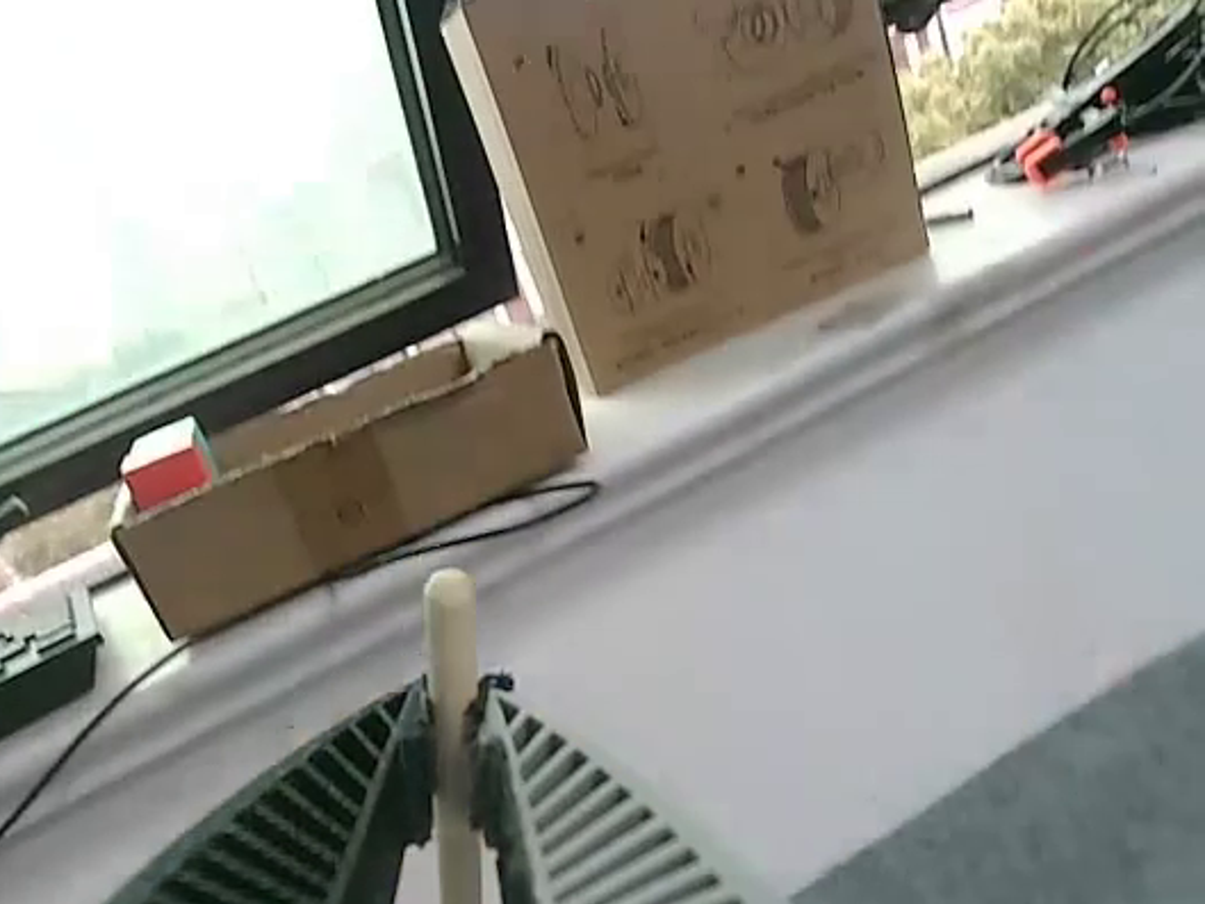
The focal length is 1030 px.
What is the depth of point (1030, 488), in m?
0.539
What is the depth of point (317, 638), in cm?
39.7
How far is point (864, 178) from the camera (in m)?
0.480
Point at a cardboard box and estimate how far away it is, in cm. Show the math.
Position in the image: (331, 479)
Opposite edges: (132, 571), (570, 372)
Apparent size = sqrt((570 - 132)^2 + (571 - 372)^2) = 481 px
Real size: about 18.1 cm
Distance from the camera = focal length * real size / apparent size = 1030 * 18.1 / 481 = 38.8 cm
